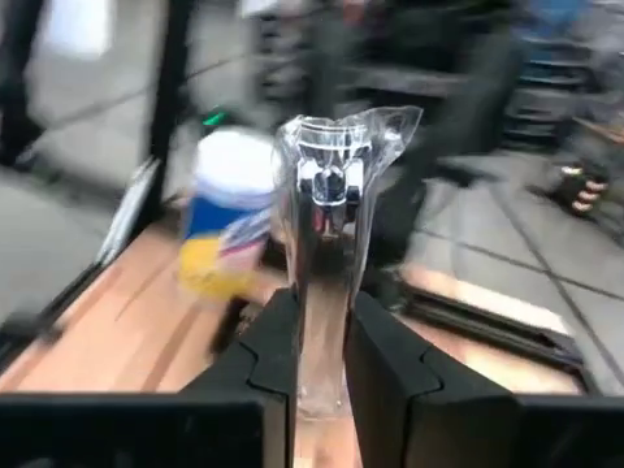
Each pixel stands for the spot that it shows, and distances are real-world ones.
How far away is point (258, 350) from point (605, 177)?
4.982 metres

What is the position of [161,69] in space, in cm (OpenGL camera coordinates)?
(-19.5, 21.4, -53.4)

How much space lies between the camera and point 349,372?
0.093 m

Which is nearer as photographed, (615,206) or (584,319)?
(584,319)

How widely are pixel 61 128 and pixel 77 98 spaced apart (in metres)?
0.590

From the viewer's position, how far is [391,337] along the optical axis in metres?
0.078

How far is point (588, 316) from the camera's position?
273.7 centimetres

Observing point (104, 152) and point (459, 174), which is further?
point (104, 152)

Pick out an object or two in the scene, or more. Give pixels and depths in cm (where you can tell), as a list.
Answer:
- clear-wrapped silvery packet [323,222]
- white lidded cup [229,222]: 48.9 cm

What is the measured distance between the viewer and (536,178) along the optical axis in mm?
4963

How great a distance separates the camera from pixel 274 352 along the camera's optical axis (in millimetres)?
71

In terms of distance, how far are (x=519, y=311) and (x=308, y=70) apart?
27.95 inches

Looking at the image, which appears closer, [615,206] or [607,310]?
[607,310]

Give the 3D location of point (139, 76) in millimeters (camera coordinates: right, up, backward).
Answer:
(-1647, 1509, -3907)

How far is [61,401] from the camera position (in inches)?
1.34

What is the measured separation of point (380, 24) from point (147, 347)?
406 mm

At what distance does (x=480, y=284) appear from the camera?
105.29 inches

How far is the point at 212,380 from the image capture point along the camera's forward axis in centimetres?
6.2
